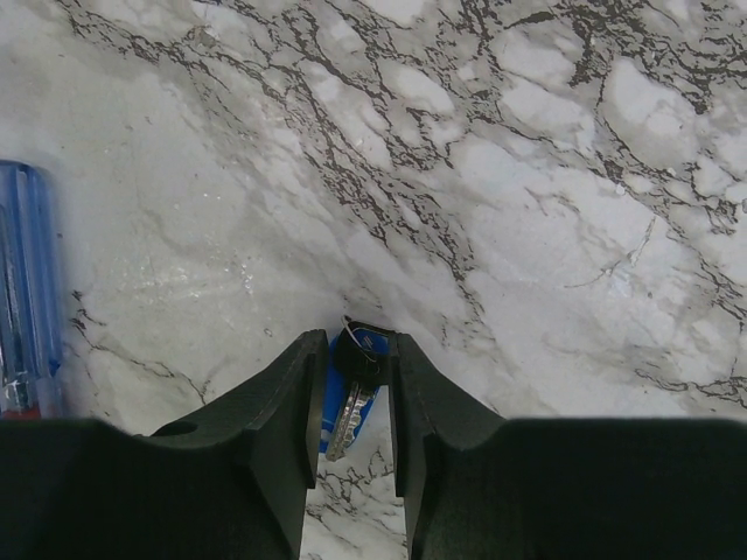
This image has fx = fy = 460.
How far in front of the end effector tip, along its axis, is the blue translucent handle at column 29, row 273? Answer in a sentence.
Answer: To be level with the blue translucent handle at column 29, row 273, the gripper must still advance 0.5 in.
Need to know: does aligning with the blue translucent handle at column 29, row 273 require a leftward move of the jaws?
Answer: yes
